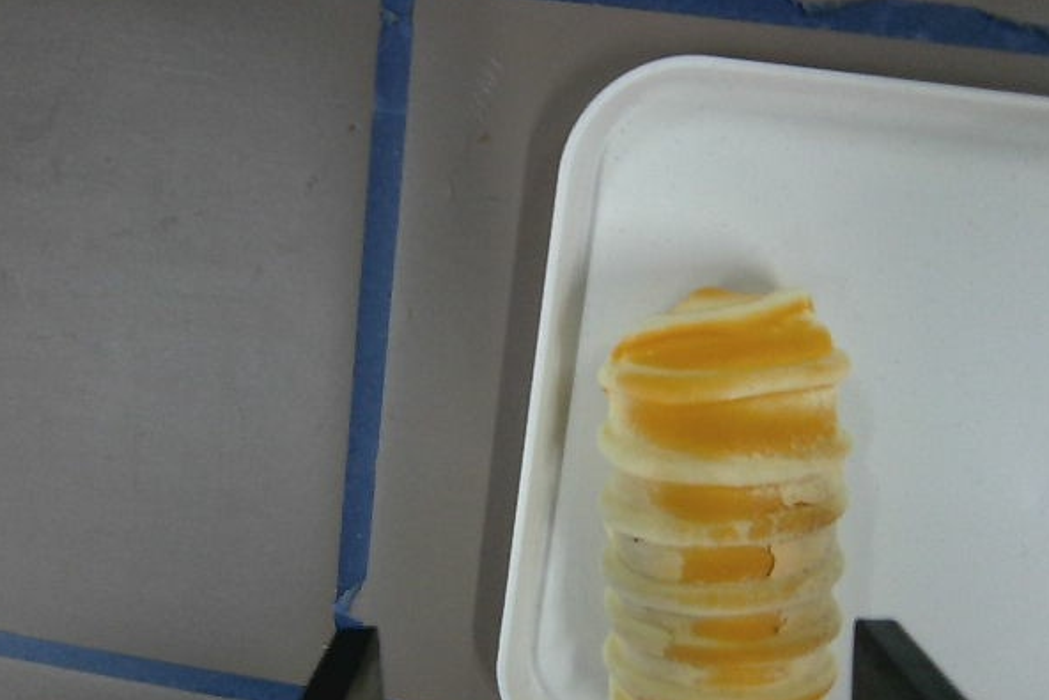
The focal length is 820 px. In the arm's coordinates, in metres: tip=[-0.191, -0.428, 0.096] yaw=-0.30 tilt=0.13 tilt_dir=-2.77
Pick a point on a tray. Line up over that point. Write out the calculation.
Tray: at (940, 215)
Where the gripper would land: (619, 529)
Error right in the picture ≈ 0.087 m
Error up in the picture ≈ 0.081 m
Picture right, in the arm's axes = (cos(yaw), sin(yaw)) = (cos(-0.30), sin(-0.30)) = (0.955, -0.296)
Picture up, in the arm's axes = (-sin(yaw), cos(yaw)) = (0.296, 0.955)
Move = error right × picture right + error up × picture up = 0.087 × (0.955, -0.296) + 0.081 × (0.296, 0.955) = (0.107, 0.052) m
New position = tip + move = (-0.191, -0.428) + (0.107, 0.052) = (-0.084, -0.376) m
Length of the move = √(0.107² + 0.052²) = 0.119 m
Already lined up (within 0.02 m)? 0.119 ≥ 0.02, so no
